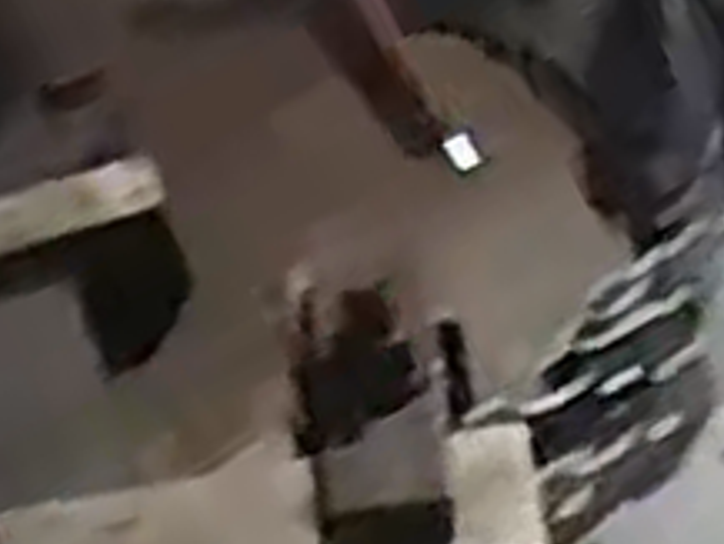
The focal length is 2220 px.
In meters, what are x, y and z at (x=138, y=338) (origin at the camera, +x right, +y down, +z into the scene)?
(-0.062, 0.019, 0.634)

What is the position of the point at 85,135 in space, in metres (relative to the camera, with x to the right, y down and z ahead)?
(-0.082, -0.041, 0.682)

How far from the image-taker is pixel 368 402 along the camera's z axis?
0.515m

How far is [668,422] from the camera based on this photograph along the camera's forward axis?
0.588 m

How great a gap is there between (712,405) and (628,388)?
1.00 inches

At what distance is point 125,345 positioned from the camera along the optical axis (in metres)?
0.634

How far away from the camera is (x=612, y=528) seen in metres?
0.590

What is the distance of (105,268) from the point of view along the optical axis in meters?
0.631

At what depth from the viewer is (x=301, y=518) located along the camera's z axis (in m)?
0.529

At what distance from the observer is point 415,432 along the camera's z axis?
516mm

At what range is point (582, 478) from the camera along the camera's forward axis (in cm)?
58.5

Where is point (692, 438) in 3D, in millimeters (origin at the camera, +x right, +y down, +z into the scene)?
(89, 45, 595)

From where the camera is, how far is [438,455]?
1.703ft
